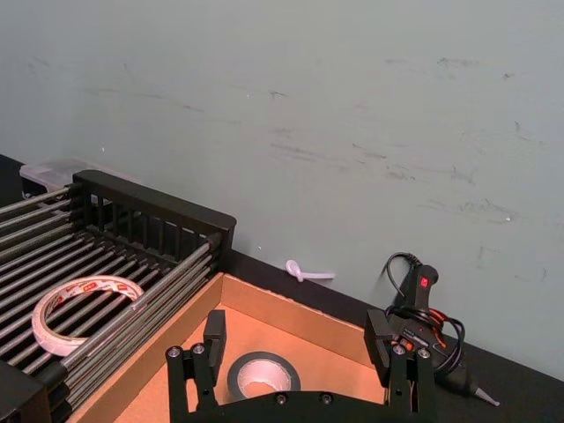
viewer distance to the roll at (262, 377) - 0.300 metres
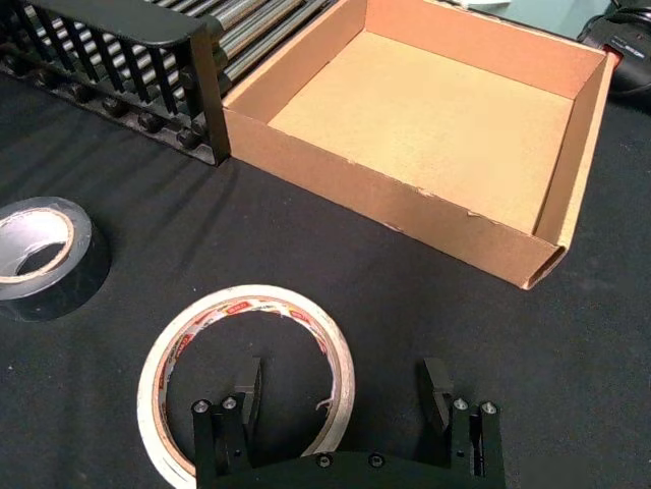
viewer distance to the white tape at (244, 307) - 0.200 metres
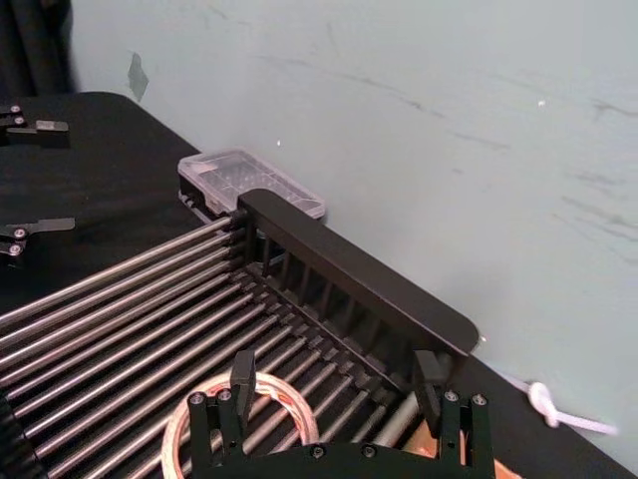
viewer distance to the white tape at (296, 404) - 0.260 metres
